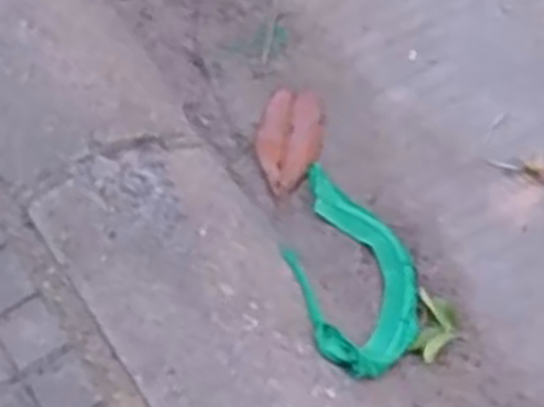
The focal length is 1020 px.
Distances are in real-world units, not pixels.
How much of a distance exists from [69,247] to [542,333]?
38.3 cm

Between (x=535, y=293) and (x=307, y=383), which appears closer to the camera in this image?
(x=307, y=383)

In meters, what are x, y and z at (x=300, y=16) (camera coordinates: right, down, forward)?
(0.027, -0.175, 0.963)

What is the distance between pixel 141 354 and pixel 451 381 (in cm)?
25.0

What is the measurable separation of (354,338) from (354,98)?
232 millimetres

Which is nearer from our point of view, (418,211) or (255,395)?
(255,395)

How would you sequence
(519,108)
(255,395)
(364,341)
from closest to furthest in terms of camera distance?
(255,395)
(364,341)
(519,108)

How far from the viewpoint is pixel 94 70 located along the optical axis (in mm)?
850

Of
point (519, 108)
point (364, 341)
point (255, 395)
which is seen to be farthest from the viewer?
point (519, 108)

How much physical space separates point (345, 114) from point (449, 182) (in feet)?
0.36

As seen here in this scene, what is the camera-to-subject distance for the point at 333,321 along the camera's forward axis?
82.2 centimetres

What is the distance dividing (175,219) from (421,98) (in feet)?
0.88

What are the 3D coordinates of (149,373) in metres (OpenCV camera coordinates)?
(-0.088, 0.122, 0.732)

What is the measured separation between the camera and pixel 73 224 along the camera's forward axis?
2.579 ft

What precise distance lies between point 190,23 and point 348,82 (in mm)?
160

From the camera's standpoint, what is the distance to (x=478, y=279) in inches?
33.15

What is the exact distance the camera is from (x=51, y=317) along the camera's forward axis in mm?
749

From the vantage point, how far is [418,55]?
0.94 m

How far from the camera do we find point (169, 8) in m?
0.97

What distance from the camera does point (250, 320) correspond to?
75.5 centimetres

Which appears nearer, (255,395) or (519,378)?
(255,395)

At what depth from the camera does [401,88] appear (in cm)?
92.8

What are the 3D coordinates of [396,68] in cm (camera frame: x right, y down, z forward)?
(11.3, -12.3, 93.5)
